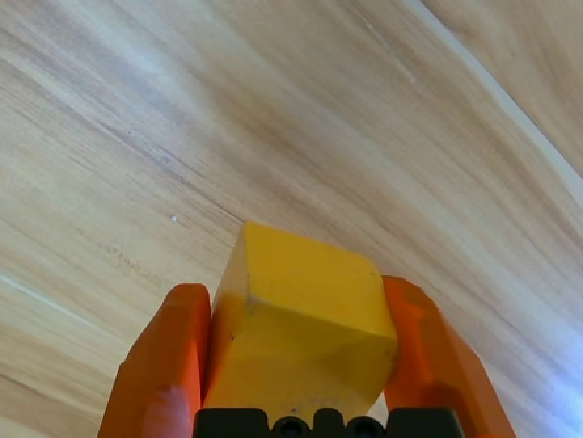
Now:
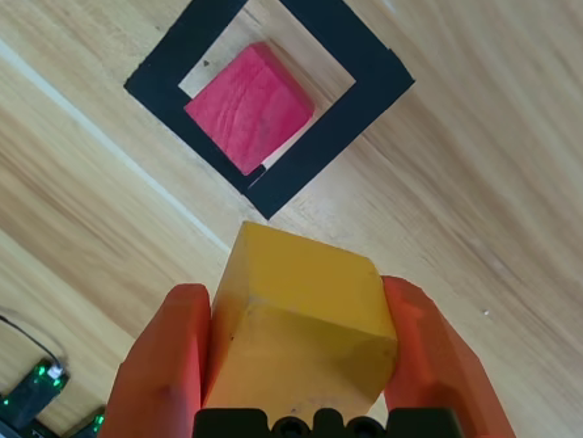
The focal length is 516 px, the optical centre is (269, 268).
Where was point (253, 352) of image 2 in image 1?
moved
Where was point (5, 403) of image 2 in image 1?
out of view
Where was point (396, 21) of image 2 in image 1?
out of view
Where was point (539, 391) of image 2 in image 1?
hidden
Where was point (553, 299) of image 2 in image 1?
[244, 191]
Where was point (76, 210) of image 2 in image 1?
out of view
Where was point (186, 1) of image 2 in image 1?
out of view
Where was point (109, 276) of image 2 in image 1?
out of view
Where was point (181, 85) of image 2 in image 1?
out of view
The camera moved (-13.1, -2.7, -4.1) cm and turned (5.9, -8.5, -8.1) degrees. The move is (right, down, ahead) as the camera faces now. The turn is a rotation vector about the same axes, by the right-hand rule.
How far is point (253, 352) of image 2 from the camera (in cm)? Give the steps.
In image 1: it moved, so can't triangulate
Depth ~ 12.1 cm
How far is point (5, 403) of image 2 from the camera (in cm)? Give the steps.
In image 1: out of view, so can't triangulate
Depth ~ 34.8 cm
